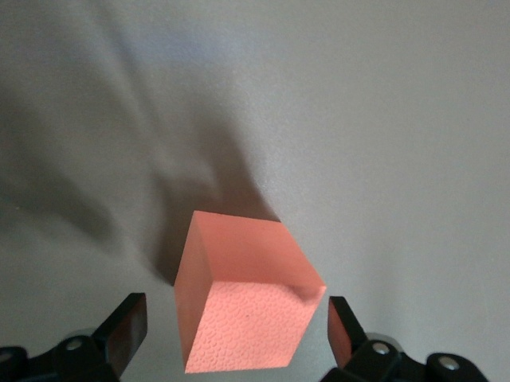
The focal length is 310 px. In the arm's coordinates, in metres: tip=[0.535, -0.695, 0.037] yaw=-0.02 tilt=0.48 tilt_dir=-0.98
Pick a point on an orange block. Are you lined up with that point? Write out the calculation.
Orange block: at (248, 305)
Going straight down, the gripper lands at: (238, 311)
Gap right in the picture ≈ 0.002 m
Gap up in the picture ≈ 0.020 m
Picture right, in the arm's axes = (cos(yaw), sin(yaw)) = (cos(-0.02), sin(-0.02)) = (1.000, -0.020)
Picture up, in the arm's axes = (-sin(yaw), cos(yaw)) = (0.020, 1.000)
Move = gap right × picture right + gap up × picture up = 0.002 × (1.000, -0.020) + 0.020 × (0.020, 1.000) = (0.002, 0.020) m
Goal = tip + move = (0.535, -0.695) + (0.002, 0.020) = (0.537, -0.675) m
Distance to move = √(0.002² + 0.020²) = 0.02010 m
Lined up (within 0.02 m)? 0.02010 ≥ 0.02, so no
